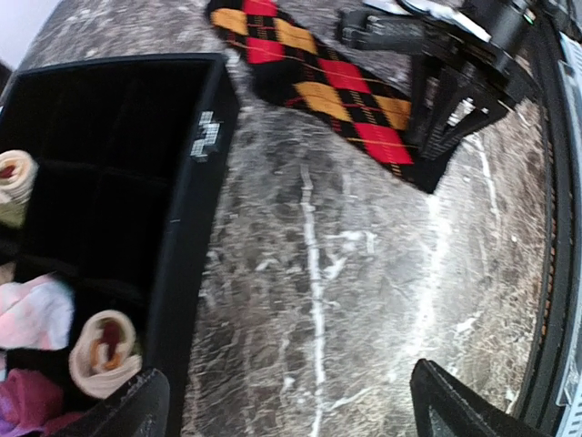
Operator: Say which is more distant from the camera: point (275, 77) or point (186, 55).
(a) point (186, 55) (b) point (275, 77)
Robot: (b)
Operator: So how far away from us is point (272, 375) in this picture?
(a) 0.052 m (b) 0.223 m (c) 0.108 m
Robot: (b)
Operator: Is point (342, 391) at less than 0.37 m from the camera?
(a) No (b) Yes
Robot: (b)
Operator: I want to know how far point (297, 149) is from the camera.
(a) 0.126 m (b) 0.062 m (c) 0.256 m (d) 0.030 m
Robot: (c)
Operator: How much distance separates the camera from point (124, 65)?
(a) 0.020 m (b) 0.043 m (c) 0.204 m (d) 0.094 m
Robot: (c)
Operator: Give me the depth of point (216, 322).
(a) 0.060 m (b) 0.118 m (c) 0.233 m
Robot: (c)
Operator: Say how far point (275, 77) is from point (297, 149).
(a) 0.076 m (b) 0.136 m (c) 0.043 m
Robot: (a)
Operator: What's the length of the vector from point (272, 375) to point (124, 65)?
(a) 0.101 m (b) 0.270 m (c) 0.165 m
Robot: (b)
